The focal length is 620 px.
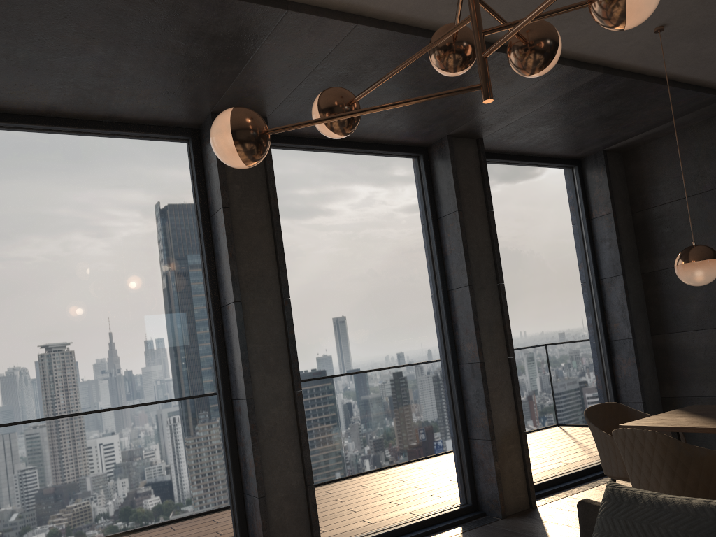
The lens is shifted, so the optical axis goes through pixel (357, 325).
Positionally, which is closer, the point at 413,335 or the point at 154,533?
the point at 154,533

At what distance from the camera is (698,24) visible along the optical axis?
3671mm

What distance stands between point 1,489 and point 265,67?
2692 mm

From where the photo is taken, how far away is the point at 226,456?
3970 millimetres

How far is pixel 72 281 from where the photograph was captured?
3.62 meters

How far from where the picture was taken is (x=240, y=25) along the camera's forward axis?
2.95m

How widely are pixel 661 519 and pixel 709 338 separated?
4120 millimetres

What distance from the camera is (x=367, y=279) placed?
4.68 meters

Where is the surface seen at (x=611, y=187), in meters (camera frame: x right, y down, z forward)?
(2.40, -1.30, 5.86)

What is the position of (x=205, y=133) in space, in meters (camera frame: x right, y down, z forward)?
(-0.99, -1.23, 3.98)

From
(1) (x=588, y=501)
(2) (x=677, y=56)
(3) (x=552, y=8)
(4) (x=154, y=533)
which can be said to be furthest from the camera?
(2) (x=677, y=56)

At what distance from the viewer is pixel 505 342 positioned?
4.97 metres

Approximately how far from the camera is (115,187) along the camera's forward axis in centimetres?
381

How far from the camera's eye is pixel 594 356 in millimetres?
5913

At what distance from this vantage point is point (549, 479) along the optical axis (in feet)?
17.7

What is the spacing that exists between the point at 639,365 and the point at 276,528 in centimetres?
380

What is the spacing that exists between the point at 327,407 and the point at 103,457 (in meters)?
1.50

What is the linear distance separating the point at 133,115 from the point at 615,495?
3353mm

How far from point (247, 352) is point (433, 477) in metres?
1.89

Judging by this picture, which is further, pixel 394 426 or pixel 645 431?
pixel 394 426

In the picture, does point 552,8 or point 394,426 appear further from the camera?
point 394,426

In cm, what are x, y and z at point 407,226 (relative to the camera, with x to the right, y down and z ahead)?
(40, -79, 493)

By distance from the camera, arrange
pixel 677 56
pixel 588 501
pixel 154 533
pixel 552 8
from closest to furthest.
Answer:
pixel 588 501 → pixel 552 8 → pixel 154 533 → pixel 677 56
